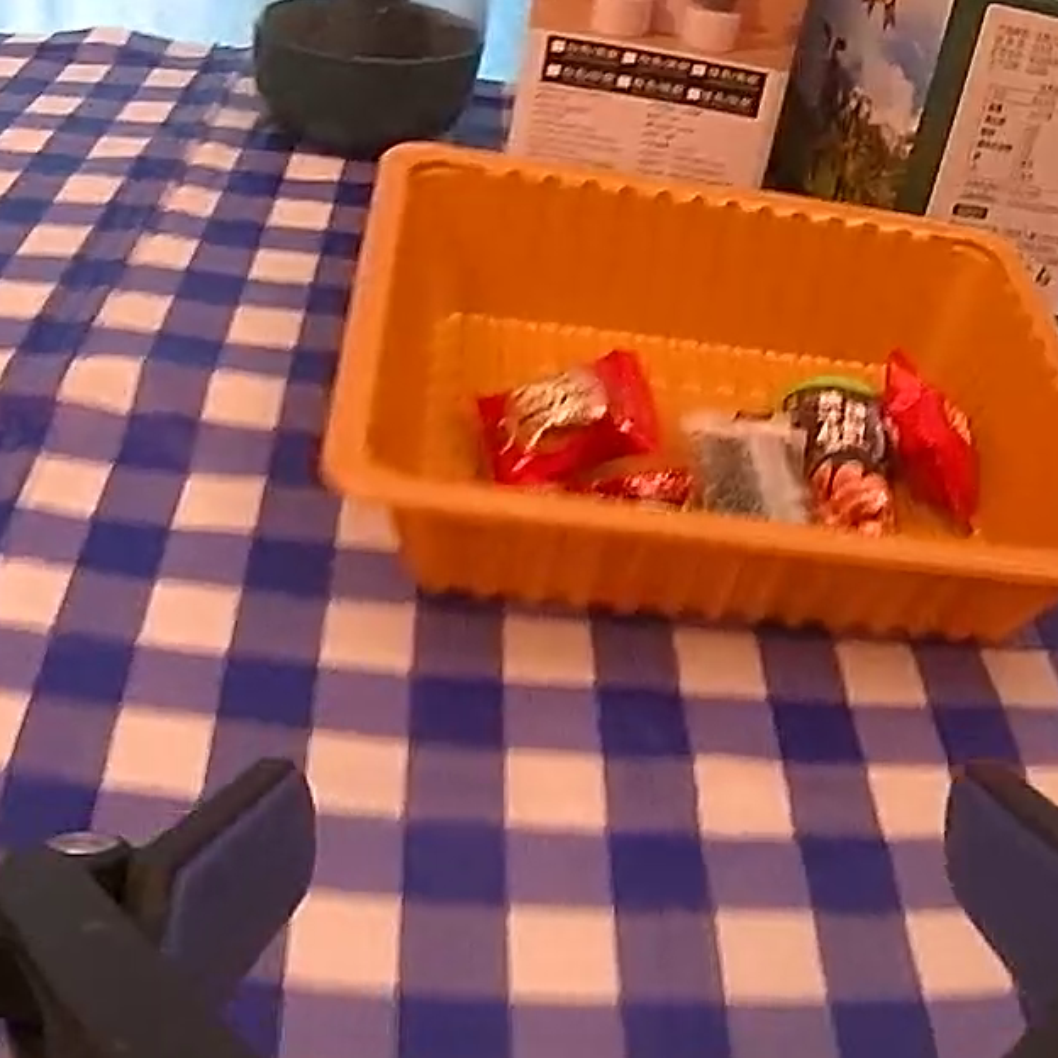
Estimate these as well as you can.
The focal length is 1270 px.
Of the orange tray seen at (501, 268) and the red candy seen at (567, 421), the narrower object in reality is the red candy.
To place the green box seen at (991, 61) at the orange tray seen at (501, 268), the robot would have to move it horizontally to the left in the image.
In the frame, the red candy relative to the green box seen at (991, 61) is on the left.
Considering only the image's vertical axis, the way the green box seen at (991, 61) lies from the red candy is up.
Sliding the green box seen at (991, 61) over to the orange tray seen at (501, 268) would move it in the image in this vertical direction: down.
